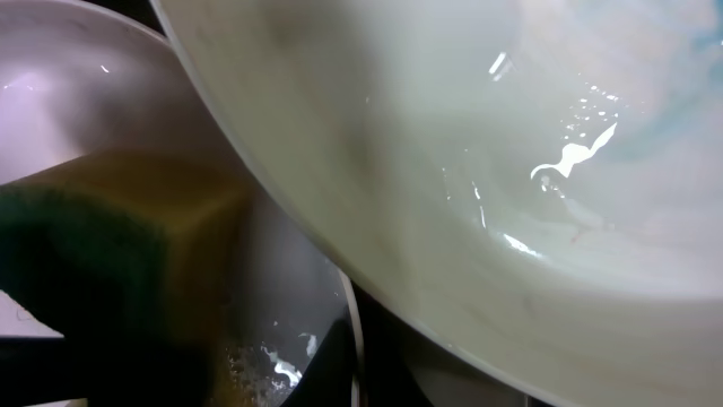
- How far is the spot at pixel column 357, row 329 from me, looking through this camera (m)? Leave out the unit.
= 0.091
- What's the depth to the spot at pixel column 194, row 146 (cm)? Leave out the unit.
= 11.0
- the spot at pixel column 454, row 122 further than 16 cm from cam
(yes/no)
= No
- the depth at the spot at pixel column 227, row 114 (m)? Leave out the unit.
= 0.098
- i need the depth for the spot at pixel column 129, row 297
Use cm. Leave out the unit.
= 8.7
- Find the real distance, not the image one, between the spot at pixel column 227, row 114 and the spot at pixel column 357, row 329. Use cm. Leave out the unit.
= 6.5
